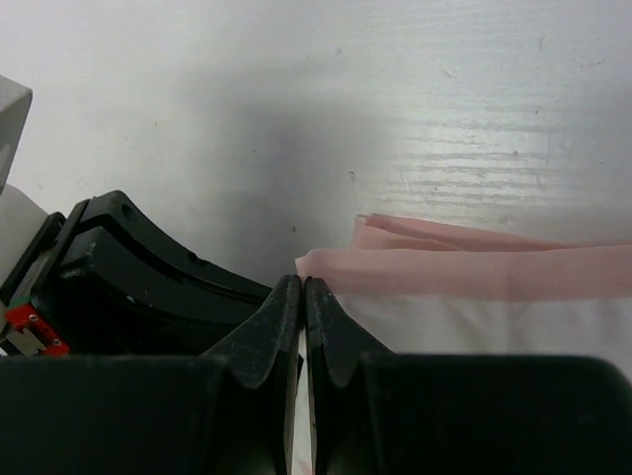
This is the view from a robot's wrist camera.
Is pixel (245, 370) nearer to the camera than pixel (461, 63), or the other way round?
Answer: pixel (245, 370)
distance camera pixel (33, 109)
[millimetres]
Answer: approximately 306 millimetres
Using depth, how far is pixel (325, 130) from pixel (83, 352)? [millimetres]
Answer: approximately 128 millimetres
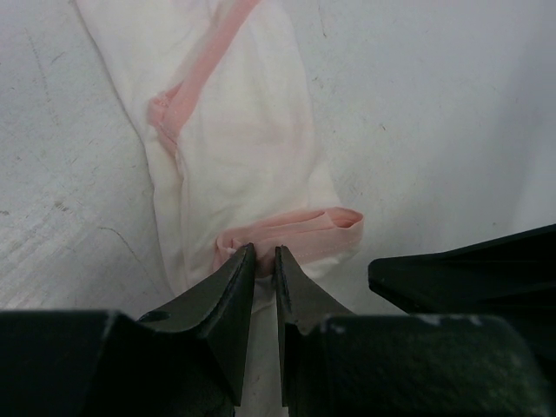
Is pixel (36, 307) nearer to the camera than pixel (257, 182), or the other way round?
Answer: pixel (36, 307)
distance camera pixel (400, 272)
[millimetres]
Answer: approximately 129 millimetres
Using depth, how far is pixel (261, 300) from pixel (36, 307)? [millimetres]
Answer: approximately 86 millimetres
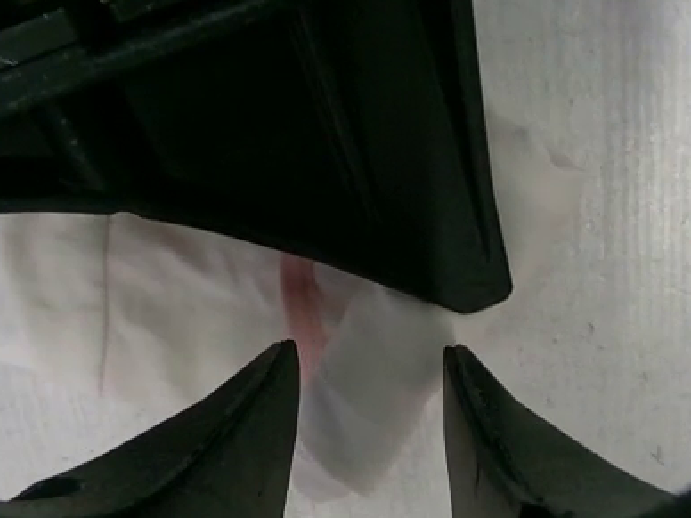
Is pixel (123, 8) nearer to the camera than pixel (529, 396), or the other way round?
Answer: pixel (123, 8)
distance camera pixel (421, 387)
[millimetres]
Answer: approximately 184 millimetres
Using depth, how far is pixel (203, 381) from pixel (123, 8)? [millimetres]
Answer: approximately 119 millimetres
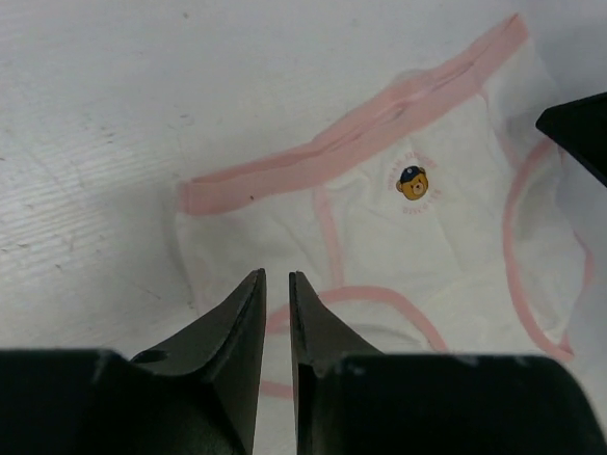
Is pixel (473, 130) nearer to the camera than pixel (256, 383), or the other way round?
Answer: pixel (256, 383)
distance camera pixel (295, 296)
[millimetres]
Answer: approximately 114 millimetres
Using depth, how far is pixel (256, 383) from pixel (473, 130)? [millimetres]
Answer: approximately 239 millimetres
